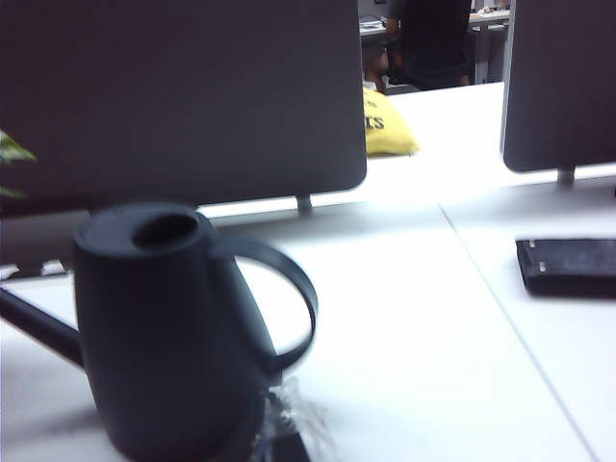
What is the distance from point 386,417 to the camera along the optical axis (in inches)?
13.44

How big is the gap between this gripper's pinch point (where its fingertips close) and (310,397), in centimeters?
29.0

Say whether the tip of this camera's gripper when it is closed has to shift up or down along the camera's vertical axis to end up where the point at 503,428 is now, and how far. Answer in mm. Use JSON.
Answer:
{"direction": "down", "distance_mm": 108}

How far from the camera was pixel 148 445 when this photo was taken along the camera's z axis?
1.033 feet

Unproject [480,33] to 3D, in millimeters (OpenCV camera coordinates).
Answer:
(1429, -1680, 3762)

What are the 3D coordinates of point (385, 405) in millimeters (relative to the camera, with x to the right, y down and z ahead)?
(57, 141, 351)

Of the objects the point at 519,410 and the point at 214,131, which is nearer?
the point at 519,410

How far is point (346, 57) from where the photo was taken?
0.575 metres

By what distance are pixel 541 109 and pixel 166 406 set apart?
59.2 centimetres

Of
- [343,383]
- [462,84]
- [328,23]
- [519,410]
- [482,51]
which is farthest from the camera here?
[482,51]

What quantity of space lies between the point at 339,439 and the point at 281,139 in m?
0.421

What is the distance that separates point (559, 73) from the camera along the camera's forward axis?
58.5cm

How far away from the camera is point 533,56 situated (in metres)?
0.575

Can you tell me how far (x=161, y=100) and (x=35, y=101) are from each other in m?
0.172

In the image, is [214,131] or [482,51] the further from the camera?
[482,51]

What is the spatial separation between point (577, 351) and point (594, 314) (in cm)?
6.1

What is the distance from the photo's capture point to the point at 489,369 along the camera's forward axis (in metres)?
0.372

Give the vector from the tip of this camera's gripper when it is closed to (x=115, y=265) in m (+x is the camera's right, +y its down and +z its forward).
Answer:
(-0.111, -0.016, 0.172)

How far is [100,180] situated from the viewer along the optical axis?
0.658 metres

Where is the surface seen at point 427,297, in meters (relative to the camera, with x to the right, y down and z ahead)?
(0.121, 0.073, 0.466)

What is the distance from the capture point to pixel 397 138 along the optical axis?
85.1cm

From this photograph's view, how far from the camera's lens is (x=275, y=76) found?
586 mm

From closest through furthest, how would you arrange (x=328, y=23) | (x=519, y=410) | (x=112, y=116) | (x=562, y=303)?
(x=519, y=410), (x=562, y=303), (x=328, y=23), (x=112, y=116)

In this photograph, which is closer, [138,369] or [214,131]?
[138,369]

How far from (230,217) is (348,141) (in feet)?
0.741

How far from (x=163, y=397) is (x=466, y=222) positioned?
1.483 ft

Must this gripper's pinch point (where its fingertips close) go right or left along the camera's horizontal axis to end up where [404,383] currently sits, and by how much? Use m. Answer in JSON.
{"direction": "right", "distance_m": 0.085}
